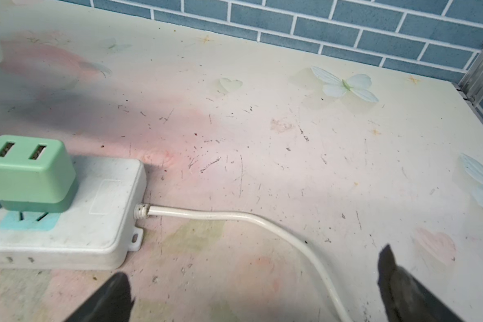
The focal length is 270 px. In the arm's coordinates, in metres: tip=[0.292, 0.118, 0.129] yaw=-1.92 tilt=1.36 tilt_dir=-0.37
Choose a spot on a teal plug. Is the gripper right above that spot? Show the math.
Teal plug: pixel (26, 166)
Spot straight below the gripper: below the image
Offset right in the image ~ -0.132 m
Offset up in the image ~ 0.072 m
Image right, in the arm's axes = (cos(yaw), sin(yaw)) = (cos(-1.92), sin(-1.92)) = (-0.342, -0.940)
Image up, in the arm's axes = (-sin(yaw), cos(yaw)) = (0.940, -0.342)
Move = offset right * image right + offset up * image up = -0.132 * (-0.342, -0.940) + 0.072 * (0.940, -0.342) = (0.113, 0.099) m
Goal = tip + move = (0.292, 0.118) + (0.113, 0.099) = (0.405, 0.217) m
Distance to move = sqrt(0.113**2 + 0.099**2) = 0.150 m
Lined up (within 0.02 m)? 0.150 >= 0.02, so no
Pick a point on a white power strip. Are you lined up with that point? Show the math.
White power strip: pixel (94, 234)
Spot straight below the gripper: below the image
Offset right in the image ~ -0.099 m
Offset up in the image ~ 0.061 m
Image right, in the arm's axes = (cos(yaw), sin(yaw)) = (cos(-1.92), sin(-1.92)) = (-0.342, -0.940)
Image up, in the arm's axes = (-sin(yaw), cos(yaw)) = (0.940, -0.342)
Move = offset right * image right + offset up * image up = -0.099 * (-0.342, -0.940) + 0.061 * (0.940, -0.342) = (0.091, 0.072) m
Goal = tip + move = (0.292, 0.118) + (0.091, 0.072) = (0.383, 0.190) m
Distance to move = sqrt(0.091**2 + 0.072**2) = 0.116 m
Lined up (within 0.02 m)? 0.116 >= 0.02, so no
